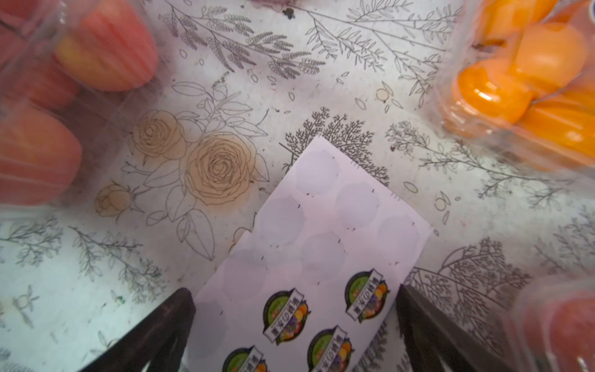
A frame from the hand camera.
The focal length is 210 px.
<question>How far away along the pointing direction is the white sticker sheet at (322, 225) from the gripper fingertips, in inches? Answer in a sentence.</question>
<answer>To be level with the white sticker sheet at (322, 225), the gripper must still advance 0.9 inches.</answer>
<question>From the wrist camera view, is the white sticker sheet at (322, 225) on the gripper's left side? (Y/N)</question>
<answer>N</answer>
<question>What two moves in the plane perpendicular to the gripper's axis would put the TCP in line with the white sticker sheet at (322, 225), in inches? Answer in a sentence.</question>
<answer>To line the gripper up with the white sticker sheet at (322, 225) in its own frame, it should move 0.5 inches to the right and 0.8 inches up.</answer>
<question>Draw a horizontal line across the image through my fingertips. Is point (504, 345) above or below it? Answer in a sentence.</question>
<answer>In the image, point (504, 345) is below the fingertips.</answer>
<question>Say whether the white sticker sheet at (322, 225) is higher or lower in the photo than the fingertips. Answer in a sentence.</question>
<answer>The white sticker sheet at (322, 225) is higher in the photo.</answer>
